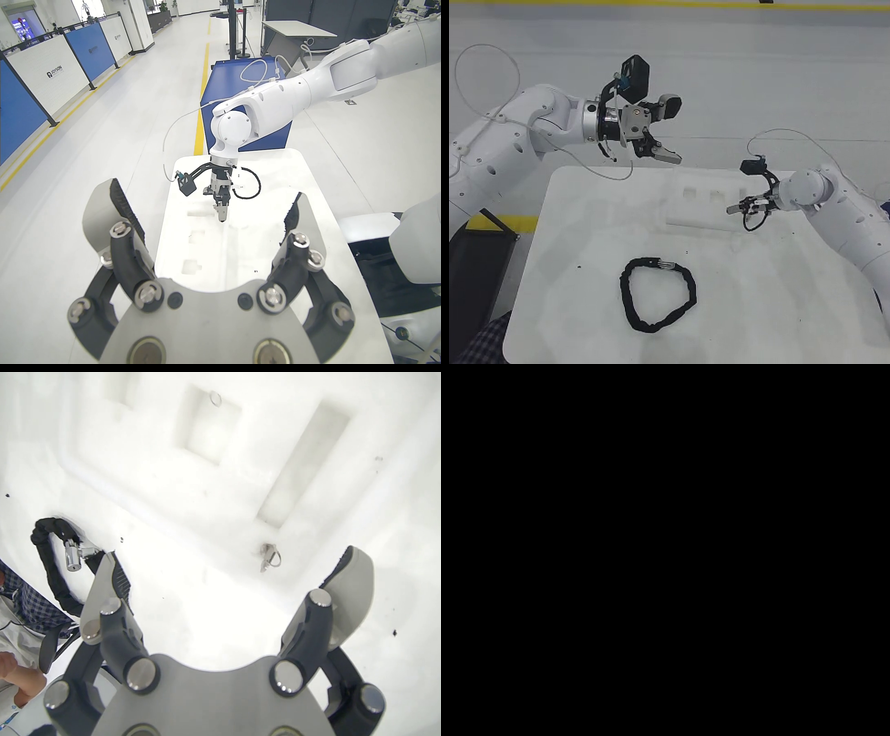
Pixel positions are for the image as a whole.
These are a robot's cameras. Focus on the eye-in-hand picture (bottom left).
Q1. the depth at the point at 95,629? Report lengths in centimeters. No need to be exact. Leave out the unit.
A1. 9

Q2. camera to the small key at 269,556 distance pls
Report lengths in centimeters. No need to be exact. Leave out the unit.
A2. 17

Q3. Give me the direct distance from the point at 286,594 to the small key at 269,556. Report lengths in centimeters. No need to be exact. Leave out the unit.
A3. 7

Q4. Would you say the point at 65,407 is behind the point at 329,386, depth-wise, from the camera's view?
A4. Yes

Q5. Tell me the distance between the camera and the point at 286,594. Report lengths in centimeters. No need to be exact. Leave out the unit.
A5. 22

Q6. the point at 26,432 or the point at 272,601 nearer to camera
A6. point at 272,601

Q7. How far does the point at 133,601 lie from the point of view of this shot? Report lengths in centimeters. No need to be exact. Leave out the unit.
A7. 34

